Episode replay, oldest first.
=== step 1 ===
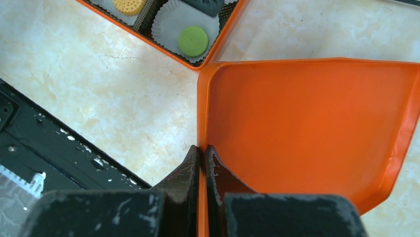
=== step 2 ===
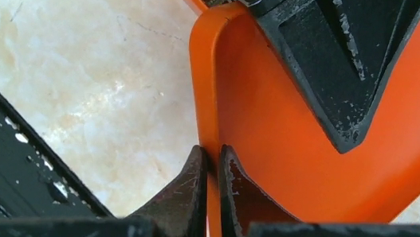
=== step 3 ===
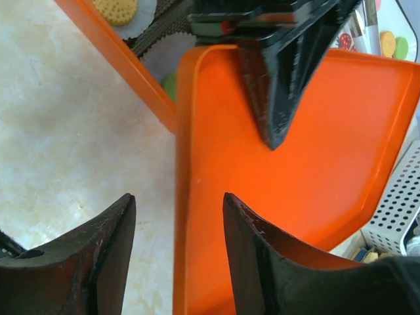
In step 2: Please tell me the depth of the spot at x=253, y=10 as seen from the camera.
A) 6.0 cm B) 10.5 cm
B

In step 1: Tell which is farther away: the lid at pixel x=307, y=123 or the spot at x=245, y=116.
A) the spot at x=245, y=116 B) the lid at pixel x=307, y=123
B

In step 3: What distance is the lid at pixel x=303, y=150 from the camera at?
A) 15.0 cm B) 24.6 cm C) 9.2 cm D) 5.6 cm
B

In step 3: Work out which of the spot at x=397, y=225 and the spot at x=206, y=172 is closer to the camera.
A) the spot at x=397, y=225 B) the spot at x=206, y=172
B

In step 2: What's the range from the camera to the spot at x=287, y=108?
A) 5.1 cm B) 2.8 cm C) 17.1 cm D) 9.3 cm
C

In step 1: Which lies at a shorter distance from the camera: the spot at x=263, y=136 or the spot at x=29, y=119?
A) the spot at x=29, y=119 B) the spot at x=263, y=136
B

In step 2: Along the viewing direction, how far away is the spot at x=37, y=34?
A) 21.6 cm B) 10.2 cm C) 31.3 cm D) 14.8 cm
C

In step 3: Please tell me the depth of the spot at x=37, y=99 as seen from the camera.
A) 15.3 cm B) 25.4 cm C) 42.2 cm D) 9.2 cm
B

